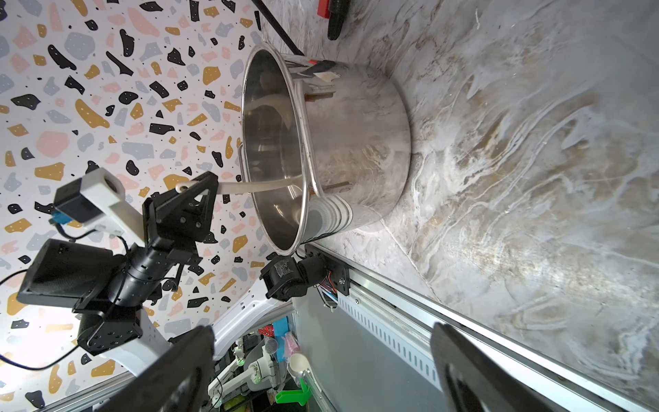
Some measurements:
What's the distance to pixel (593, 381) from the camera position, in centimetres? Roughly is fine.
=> about 20 cm
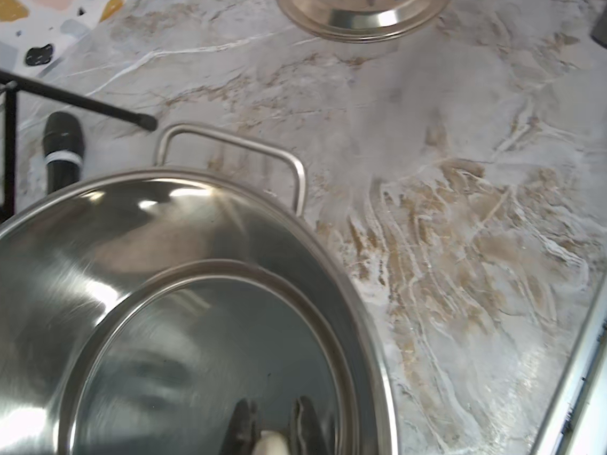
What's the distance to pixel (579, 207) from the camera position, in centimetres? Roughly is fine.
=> about 39 cm
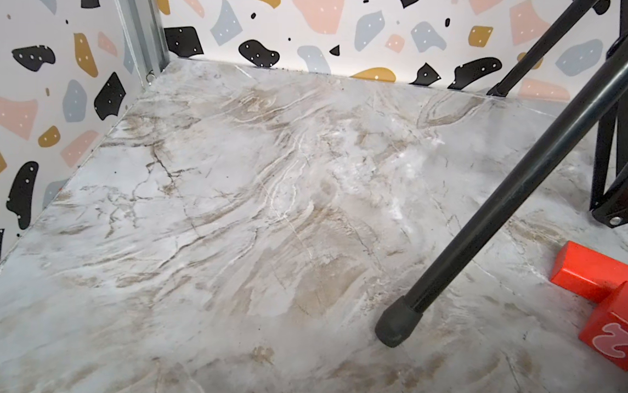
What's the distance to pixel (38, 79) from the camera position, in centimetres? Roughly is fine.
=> about 32 cm
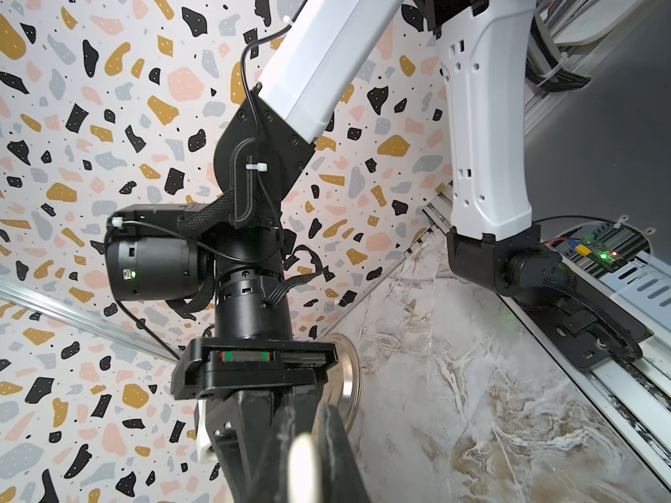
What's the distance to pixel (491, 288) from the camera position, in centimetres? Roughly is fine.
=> about 33 cm
